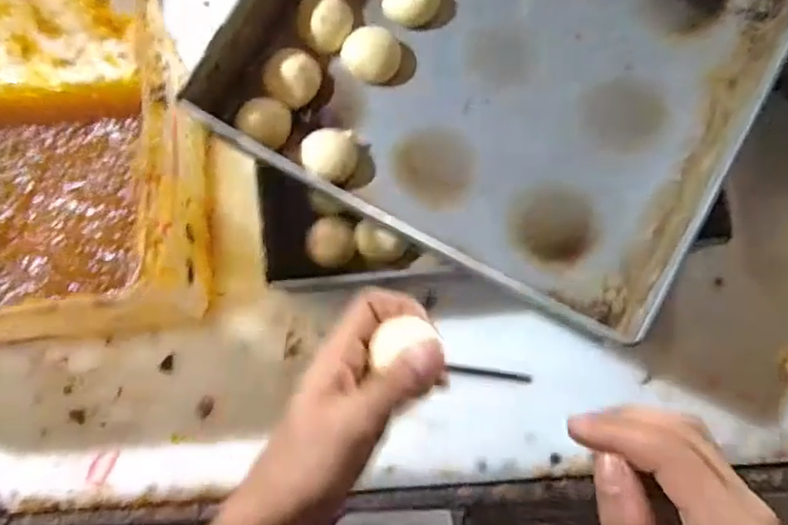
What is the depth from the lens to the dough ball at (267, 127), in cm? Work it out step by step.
Opposite edges: (241, 106), (290, 135)
True span across the view ≈ 5.0 cm
Span in the image = √((290 - 241)² + (135 - 106)²) = 57 px
Focal length ≈ 610 px
Distance = focal length × true span / span in the image = 610 × 5.0 / 57 = 53.5 cm
